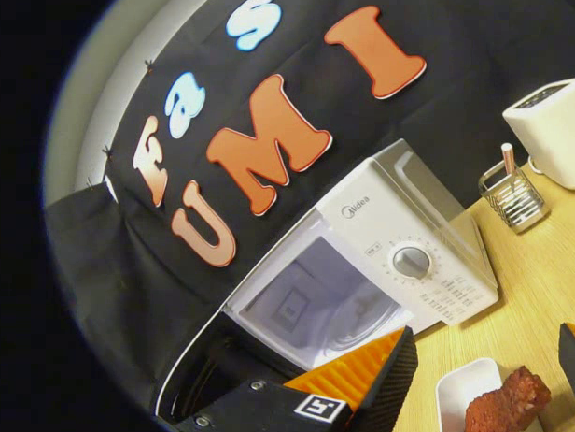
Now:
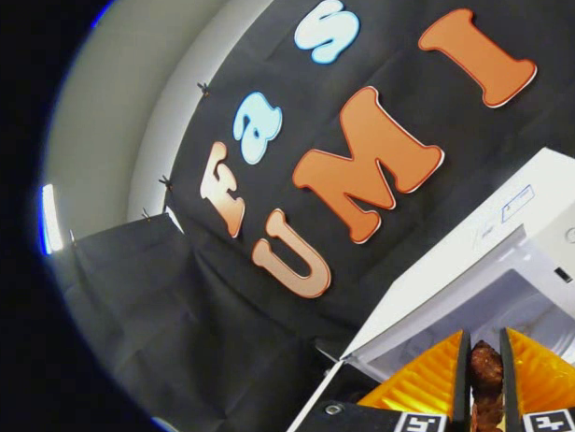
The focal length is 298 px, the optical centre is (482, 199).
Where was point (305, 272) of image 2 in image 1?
[215, 242]
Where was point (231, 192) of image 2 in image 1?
[157, 163]
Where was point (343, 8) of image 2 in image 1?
[271, 0]
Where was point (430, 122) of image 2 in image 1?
[325, 109]
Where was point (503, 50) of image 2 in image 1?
[398, 46]
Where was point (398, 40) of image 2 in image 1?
[310, 33]
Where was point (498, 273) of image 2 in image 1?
[311, 239]
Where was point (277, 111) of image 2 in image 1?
[202, 91]
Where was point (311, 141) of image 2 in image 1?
[225, 120]
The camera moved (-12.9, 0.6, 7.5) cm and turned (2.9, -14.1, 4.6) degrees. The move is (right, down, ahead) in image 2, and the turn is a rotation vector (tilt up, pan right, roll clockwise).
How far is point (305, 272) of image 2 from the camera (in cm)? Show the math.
Match in image 1: (215, 242)
Lens distortion: too large to triangulate
Depth by eye ≈ 78.3 cm
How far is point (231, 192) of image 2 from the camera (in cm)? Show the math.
Match in image 1: (157, 163)
Lens distortion: too large to triangulate
Depth by eye ≈ 73.5 cm
